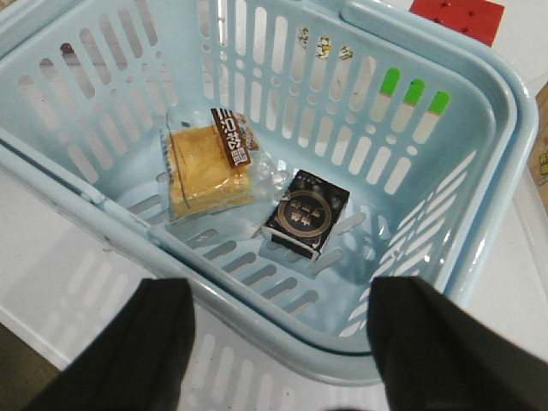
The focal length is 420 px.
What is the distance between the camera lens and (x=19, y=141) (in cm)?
22.5

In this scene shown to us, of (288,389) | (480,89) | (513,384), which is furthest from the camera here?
(288,389)

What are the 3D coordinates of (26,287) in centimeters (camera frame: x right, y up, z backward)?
(-21.5, -8.0, -37.3)

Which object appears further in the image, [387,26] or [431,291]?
[387,26]

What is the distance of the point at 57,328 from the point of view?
357mm

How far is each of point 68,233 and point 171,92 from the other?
0.546 feet

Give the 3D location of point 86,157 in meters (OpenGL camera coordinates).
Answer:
(-0.160, 0.033, -0.367)

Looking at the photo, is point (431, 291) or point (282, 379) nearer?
point (431, 291)

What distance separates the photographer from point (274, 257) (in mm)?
386

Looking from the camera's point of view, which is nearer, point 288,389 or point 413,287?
point 413,287

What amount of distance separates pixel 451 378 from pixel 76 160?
35.1cm

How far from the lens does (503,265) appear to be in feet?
1.31

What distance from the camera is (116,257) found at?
38.9 cm

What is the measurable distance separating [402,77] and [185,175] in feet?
0.64

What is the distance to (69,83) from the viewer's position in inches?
12.40

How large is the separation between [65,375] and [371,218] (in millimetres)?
361

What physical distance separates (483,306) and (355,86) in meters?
0.23

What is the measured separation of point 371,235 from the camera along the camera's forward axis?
0.40m

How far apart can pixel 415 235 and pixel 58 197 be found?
0.22 m

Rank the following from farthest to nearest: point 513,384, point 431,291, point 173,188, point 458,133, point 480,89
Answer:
point 173,188
point 458,133
point 480,89
point 431,291
point 513,384

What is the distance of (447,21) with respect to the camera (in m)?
0.43

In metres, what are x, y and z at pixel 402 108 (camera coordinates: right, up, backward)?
(0.102, 0.067, -0.327)

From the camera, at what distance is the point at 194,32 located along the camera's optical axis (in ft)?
1.26
